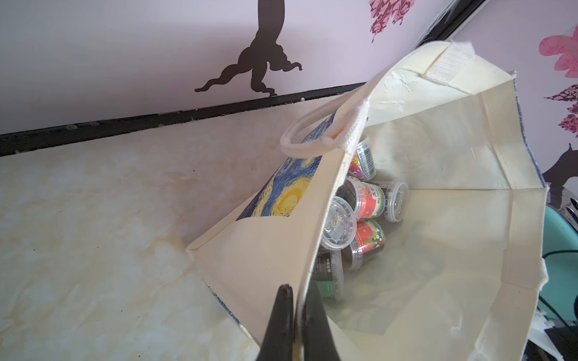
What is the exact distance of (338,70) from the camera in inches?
23.76

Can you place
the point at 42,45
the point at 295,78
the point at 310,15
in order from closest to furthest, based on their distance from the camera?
the point at 42,45, the point at 310,15, the point at 295,78

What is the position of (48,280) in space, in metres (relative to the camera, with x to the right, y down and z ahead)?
(-0.285, 0.111, 0.263)

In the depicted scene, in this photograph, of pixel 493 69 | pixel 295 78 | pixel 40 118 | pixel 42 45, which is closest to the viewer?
pixel 493 69

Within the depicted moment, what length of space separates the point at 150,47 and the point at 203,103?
0.14 meters

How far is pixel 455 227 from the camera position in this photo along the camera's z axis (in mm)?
323

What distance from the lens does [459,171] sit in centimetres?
30.8

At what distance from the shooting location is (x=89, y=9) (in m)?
0.25

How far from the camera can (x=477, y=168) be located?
11.38 inches

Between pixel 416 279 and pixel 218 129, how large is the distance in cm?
41.0

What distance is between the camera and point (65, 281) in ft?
0.88

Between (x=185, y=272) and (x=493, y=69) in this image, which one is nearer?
(x=493, y=69)

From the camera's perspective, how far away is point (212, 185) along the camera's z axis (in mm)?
380

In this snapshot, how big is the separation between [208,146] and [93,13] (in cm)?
21.2

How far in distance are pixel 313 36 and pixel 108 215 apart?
1.585 ft

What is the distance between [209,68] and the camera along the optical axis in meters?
0.39

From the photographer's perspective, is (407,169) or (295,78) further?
(295,78)

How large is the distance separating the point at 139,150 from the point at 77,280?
182mm

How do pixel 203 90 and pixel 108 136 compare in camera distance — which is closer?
pixel 108 136

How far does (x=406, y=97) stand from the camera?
21.5 centimetres

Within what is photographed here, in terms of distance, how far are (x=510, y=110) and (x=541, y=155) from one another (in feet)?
2.06

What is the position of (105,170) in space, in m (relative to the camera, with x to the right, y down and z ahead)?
(-0.274, -0.014, 0.327)

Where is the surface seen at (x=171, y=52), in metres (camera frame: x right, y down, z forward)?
(-0.184, -0.188, 0.338)
